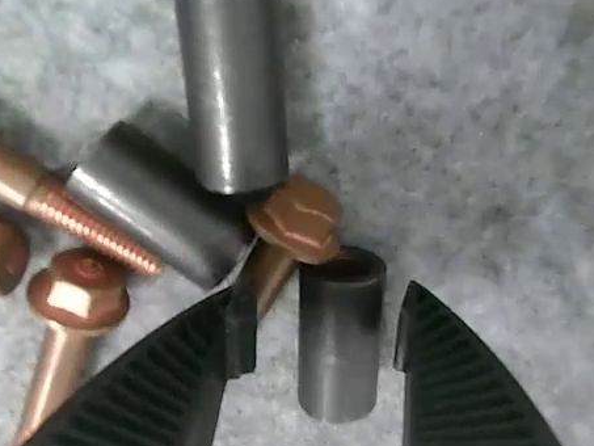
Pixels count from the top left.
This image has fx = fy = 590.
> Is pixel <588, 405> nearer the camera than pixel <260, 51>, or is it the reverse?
Pixel <260, 51>
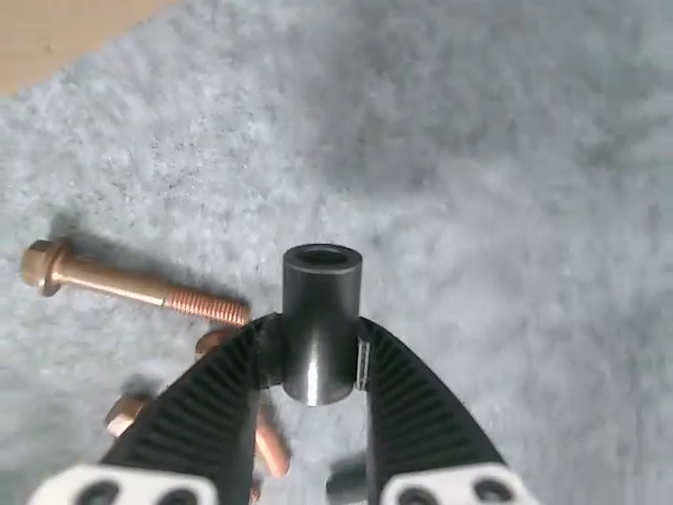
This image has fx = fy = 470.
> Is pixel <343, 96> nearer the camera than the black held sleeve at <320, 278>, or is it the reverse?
The black held sleeve at <320, 278>
